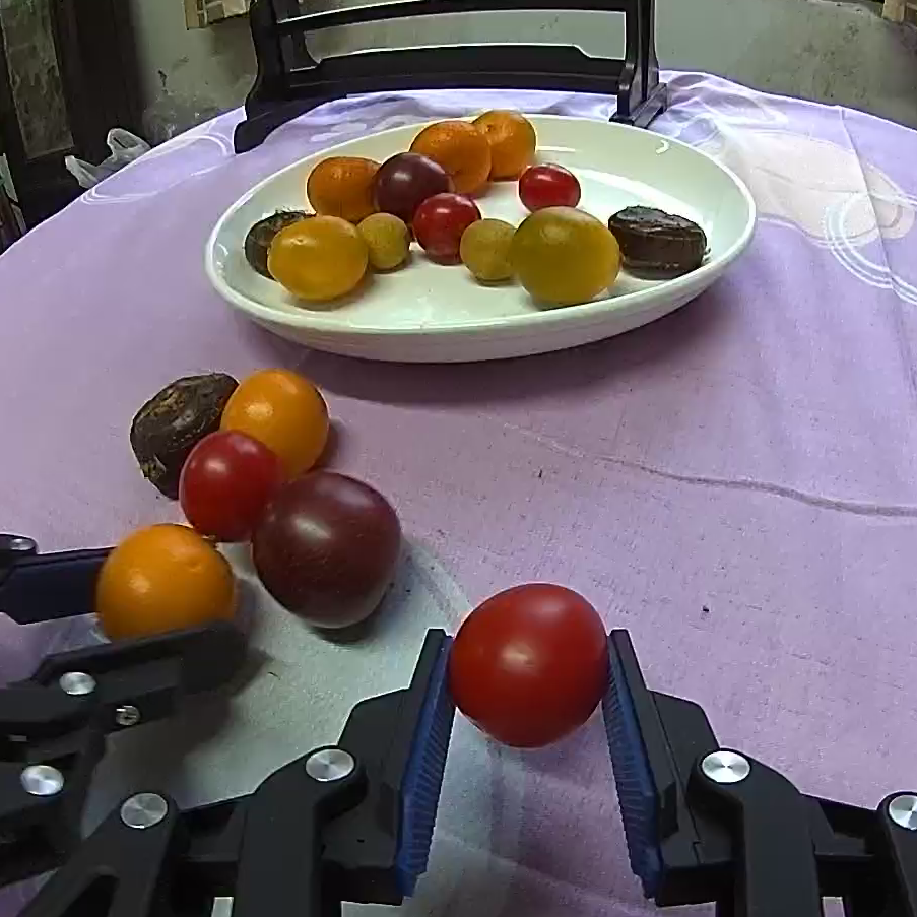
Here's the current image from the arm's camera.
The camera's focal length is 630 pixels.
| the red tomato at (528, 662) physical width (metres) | 0.028 |
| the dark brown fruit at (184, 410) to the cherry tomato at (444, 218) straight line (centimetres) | 13.6 |
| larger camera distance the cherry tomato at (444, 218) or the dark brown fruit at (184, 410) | cherry tomato |
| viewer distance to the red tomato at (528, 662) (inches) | 4.1 |
